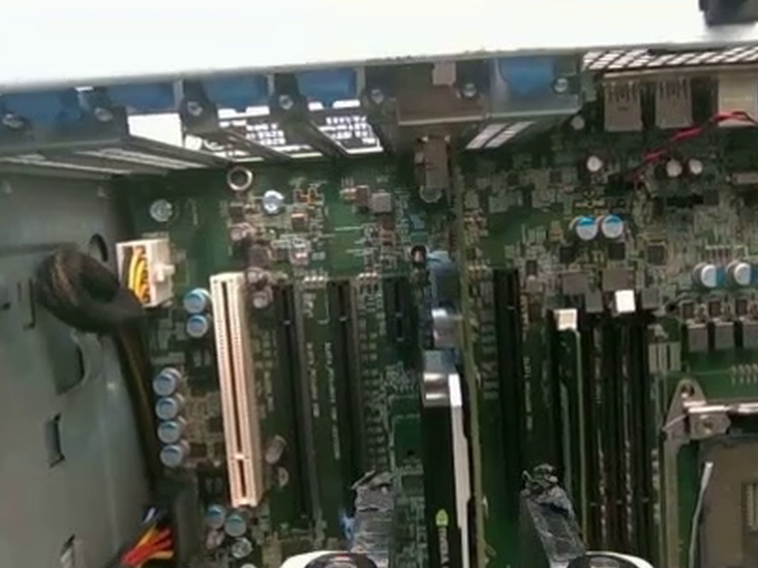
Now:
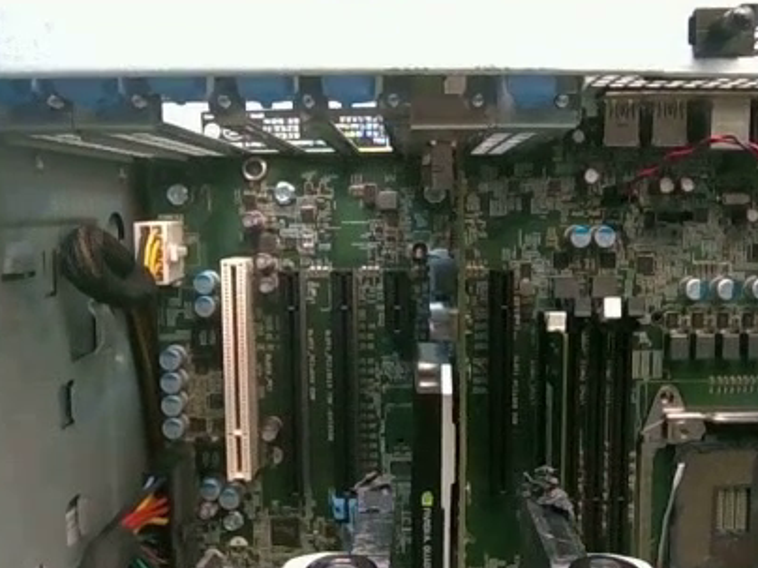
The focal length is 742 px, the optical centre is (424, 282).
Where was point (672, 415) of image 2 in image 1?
[694, 409]
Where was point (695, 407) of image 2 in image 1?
[717, 400]
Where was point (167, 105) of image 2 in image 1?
[134, 117]
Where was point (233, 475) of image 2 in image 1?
[238, 500]
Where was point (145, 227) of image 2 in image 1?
[128, 248]
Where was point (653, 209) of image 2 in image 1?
[661, 194]
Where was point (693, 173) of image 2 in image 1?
[700, 154]
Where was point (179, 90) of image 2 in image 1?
[144, 99]
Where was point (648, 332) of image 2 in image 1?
[663, 324]
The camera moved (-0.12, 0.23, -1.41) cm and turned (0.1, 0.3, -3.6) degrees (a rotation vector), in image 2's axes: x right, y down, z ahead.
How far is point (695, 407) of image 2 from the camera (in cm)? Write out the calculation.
In image 1: (717, 400)
Lens distortion: small
With the camera's turn undone = (717, 400) rotated by (-0.1, -0.3, 3.6) degrees = (705, 419)
Disparity in y = 419 - 407 = 12 px
Pixels from centre = 419 - 282 = 137 px
Depth = (focal length * move down - pixels from centre * move ahead) / disparity = (742 * 0.23 - 137 * (-1.41)) / 12 = (170.66 - (-193.17)) / 12 = 363.83 / 12 = 30.3 cm
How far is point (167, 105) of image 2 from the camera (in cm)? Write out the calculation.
In image 1: (134, 117)
Lens distortion: small
With the camera's turn undone = (134, 117) rotated by (-0.1, -0.3, 3.6) degrees = (141, 100)
Disparity in x = 141 - 167 = -26 px
Pixels from centre = 141 - 424 = -283 px
Depth = (focal length * move right - pixels from centre * move ahead) / disparity = (742 * (-0.12) - (-283) * (-1.41)) / (-26) = (-89.04 - 399.03) / (-26) = -488.07 / (-26) = 18.8 cm
